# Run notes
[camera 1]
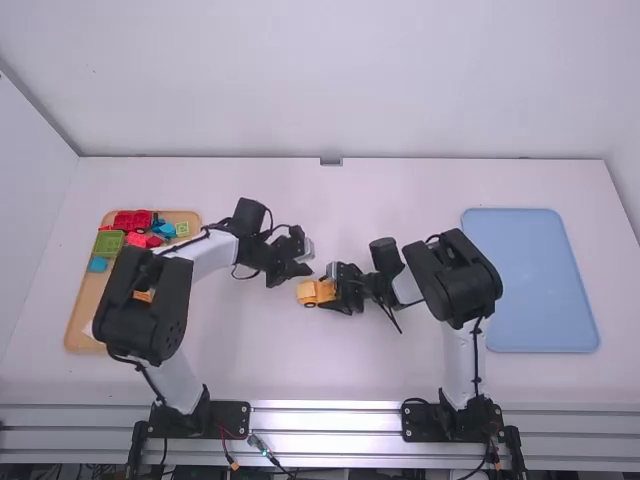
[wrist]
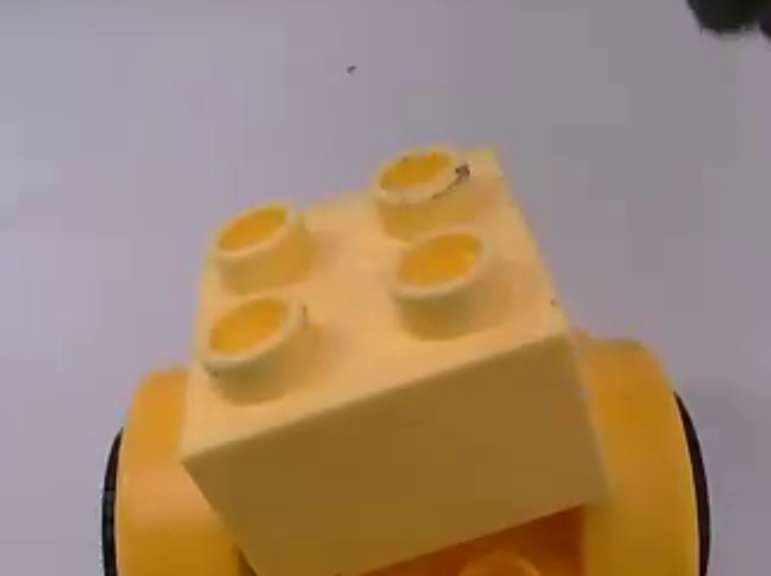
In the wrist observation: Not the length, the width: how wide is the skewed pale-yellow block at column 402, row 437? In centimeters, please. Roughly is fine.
3 cm
